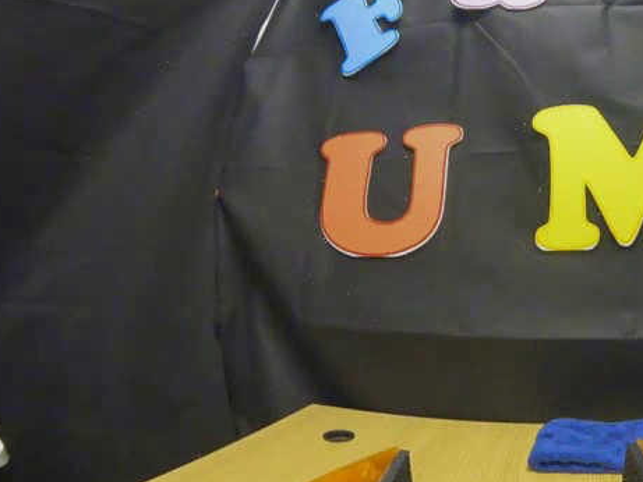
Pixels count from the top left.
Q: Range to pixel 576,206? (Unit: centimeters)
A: 61.8 centimeters.
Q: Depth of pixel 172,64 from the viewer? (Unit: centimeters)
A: 91.6 centimeters.
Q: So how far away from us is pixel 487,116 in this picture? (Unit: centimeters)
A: 74.7 centimeters.
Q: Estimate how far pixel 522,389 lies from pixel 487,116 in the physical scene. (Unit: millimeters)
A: 553 millimeters.
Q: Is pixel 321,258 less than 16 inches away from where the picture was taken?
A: No.
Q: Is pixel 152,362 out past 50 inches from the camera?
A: No.
